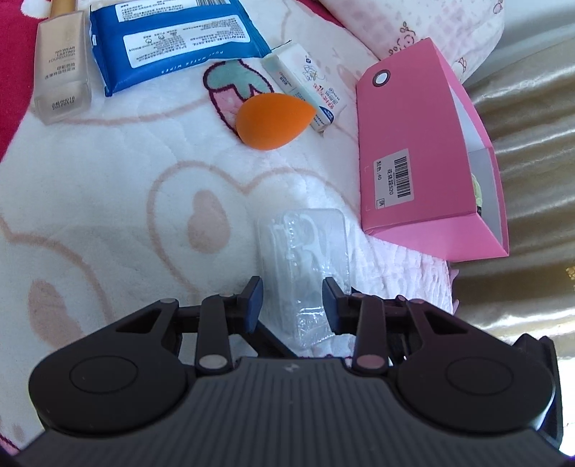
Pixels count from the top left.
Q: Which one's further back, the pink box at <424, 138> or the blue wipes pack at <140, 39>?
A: pink box
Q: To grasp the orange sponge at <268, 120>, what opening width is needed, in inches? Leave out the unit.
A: 2.0
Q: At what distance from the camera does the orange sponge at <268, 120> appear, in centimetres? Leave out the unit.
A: 16.5
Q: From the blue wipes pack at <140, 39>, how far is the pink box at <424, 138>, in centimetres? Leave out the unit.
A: 23.3
